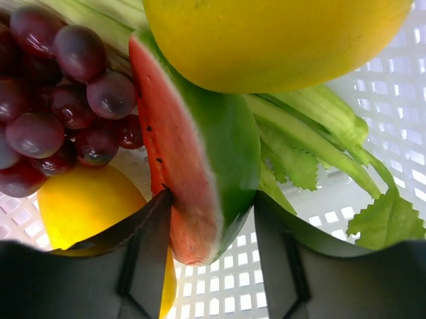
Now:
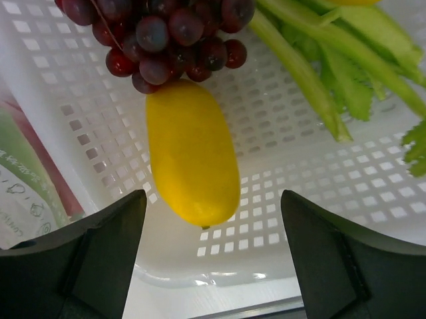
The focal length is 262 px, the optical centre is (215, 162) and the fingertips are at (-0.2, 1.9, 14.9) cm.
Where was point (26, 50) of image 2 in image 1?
out of view
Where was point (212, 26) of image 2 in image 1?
[86, 118]
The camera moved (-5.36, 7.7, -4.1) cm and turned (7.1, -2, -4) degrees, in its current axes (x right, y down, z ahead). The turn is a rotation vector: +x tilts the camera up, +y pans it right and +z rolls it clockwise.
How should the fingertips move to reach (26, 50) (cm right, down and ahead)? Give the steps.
Same point in image 1: out of view, so can't triangulate
Depth ~ 14.9 cm
Right of the camera ~ -11.0 cm
Down from the camera ~ -6.5 cm
From the fingertips = (right, down, depth) - fingertips = (-11.0, -6.5, 14.9) - (-0.2, 1.9, 14.9) = (-10.8, -8.4, 0.0) cm
Would the fingertips close on that exact spot? no
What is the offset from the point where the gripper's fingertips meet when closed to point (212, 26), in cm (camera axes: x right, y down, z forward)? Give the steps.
Same point in image 1: (86, 118)
Lens distortion: small
Corrected for the turn = (86, 118) rotated by (-7.1, 2, 4) degrees = (101, 143)
Shift in y = 143 - 26 = 117 px
Pixels from centre = 143 - 162 = -19 px
Depth = (focal length * move down - pixels from centre * move ahead) / shift = (262 * 7.7 - (-19) * (-4.1)) / 117 = (2017.4 - 77.9) / 117 = 1939.5 / 117 = 16.6 cm
Right of the camera = (x - centre x) * depth / focal length = (212 - 215) * 16.6 / 262 = -0.2 cm
Down from the camera = (y - centre y) * depth / focal length = (26 - 162) * 16.6 / 262 = -8.6 cm
From the fingertips = (right, down, depth) - fingertips = (-0.2, -8.6, 16.6) - (-0.2, 1.9, 14.9) = (0.0, -10.5, 1.7) cm
Would the fingertips close on that exact spot? no
